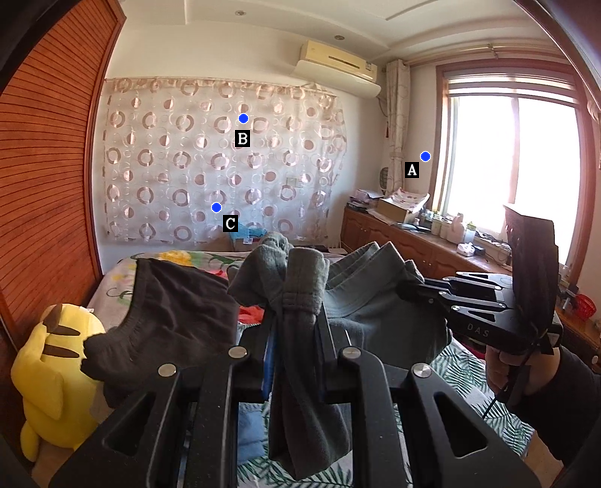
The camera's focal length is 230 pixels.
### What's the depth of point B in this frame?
5.3 ft

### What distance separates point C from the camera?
6.0 ft

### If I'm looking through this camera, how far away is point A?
5.6 ft

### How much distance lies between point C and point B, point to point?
2.6 ft

